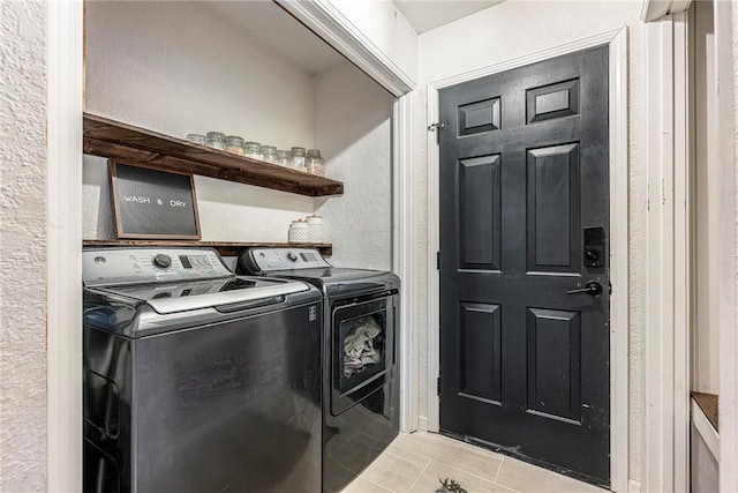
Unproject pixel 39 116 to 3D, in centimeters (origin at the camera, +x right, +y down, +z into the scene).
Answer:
(-59, -23, 60)

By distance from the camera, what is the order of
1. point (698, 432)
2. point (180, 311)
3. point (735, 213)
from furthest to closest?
point (698, 432), point (180, 311), point (735, 213)

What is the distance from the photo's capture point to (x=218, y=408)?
3.28 ft

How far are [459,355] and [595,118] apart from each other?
1.37 meters

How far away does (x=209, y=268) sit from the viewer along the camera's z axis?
1585mm

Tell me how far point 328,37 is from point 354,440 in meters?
1.85

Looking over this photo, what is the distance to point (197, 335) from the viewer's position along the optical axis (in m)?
0.95

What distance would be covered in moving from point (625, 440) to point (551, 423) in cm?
29

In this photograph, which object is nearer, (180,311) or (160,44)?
(180,311)

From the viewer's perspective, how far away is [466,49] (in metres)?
1.88

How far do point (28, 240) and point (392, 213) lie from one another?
5.38ft

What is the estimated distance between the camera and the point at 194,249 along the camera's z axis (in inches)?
63.4

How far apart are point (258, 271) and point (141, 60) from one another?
1.14 meters

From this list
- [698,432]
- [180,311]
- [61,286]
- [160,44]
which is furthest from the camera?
[160,44]

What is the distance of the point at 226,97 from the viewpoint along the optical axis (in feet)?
6.34

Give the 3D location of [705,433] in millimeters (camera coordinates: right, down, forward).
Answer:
(1210, 672, 1193)

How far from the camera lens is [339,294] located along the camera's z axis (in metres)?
1.49

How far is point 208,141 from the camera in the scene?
170 centimetres

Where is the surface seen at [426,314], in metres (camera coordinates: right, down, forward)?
(0.35, 0.41, 2.00)

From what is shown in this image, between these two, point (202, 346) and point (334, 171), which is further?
point (334, 171)

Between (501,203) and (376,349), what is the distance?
1.04 metres

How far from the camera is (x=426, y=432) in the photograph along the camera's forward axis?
1.98 metres

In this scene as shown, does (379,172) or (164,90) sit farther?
(379,172)
